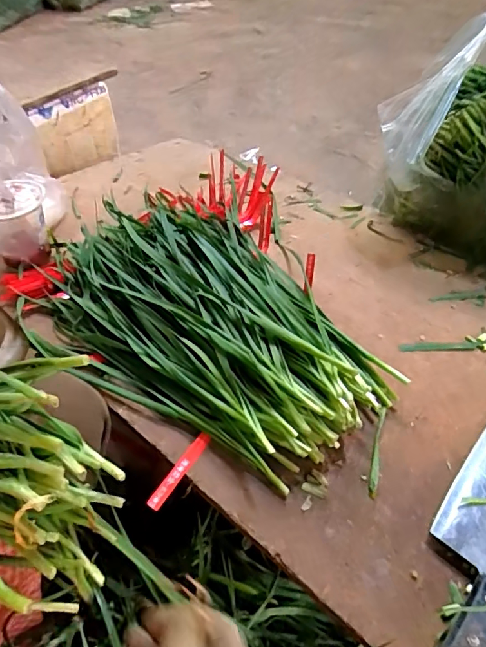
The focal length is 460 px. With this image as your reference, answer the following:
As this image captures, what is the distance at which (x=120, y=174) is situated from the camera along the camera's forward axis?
2.649 ft

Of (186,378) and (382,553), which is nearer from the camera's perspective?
(382,553)

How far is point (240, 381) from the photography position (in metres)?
0.430

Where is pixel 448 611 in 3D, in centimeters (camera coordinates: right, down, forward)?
(14.8, 20.9, 33.0)

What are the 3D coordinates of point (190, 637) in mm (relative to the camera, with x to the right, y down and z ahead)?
(-31, 183, 262)

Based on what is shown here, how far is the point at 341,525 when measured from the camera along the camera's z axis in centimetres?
37.4

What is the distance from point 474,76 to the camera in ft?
2.100

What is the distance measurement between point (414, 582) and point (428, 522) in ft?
0.162

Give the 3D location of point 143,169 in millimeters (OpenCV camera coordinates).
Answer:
(-179, -275, 824)

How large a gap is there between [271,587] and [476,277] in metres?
0.464

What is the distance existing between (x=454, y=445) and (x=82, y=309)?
1.359 ft

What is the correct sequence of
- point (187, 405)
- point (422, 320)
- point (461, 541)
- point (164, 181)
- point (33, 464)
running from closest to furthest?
point (33, 464), point (461, 541), point (187, 405), point (422, 320), point (164, 181)

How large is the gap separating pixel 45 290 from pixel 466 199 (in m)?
0.547

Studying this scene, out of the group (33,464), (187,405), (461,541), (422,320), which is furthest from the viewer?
(422,320)

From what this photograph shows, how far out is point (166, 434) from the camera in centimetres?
42.7

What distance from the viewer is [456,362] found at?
0.505 m

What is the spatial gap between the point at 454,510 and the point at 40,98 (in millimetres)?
918

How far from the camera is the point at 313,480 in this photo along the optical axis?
1.311ft

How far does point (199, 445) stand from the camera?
0.419 metres

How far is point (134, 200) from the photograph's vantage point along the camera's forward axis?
770 mm

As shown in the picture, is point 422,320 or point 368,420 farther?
point 422,320

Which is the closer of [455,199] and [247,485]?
[247,485]

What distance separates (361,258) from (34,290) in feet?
1.403
